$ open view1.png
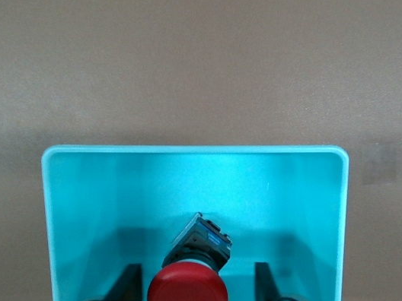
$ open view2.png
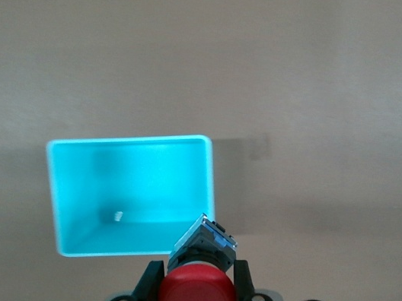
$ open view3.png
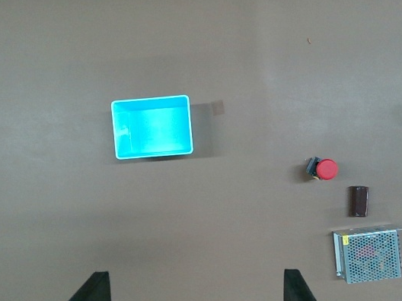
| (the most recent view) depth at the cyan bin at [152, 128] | 62.1 cm |
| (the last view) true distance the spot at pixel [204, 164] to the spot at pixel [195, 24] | 28.9 cm |
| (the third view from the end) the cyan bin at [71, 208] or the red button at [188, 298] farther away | the cyan bin |
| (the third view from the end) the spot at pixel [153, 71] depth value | 20.4 cm |
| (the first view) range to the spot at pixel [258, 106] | 20.2 cm |
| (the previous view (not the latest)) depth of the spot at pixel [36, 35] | 33.0 cm |
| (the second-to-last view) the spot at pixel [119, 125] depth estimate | 33.2 cm |
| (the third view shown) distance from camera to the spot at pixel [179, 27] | 62.0 cm |
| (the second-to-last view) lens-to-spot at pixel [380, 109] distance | 31.4 cm |
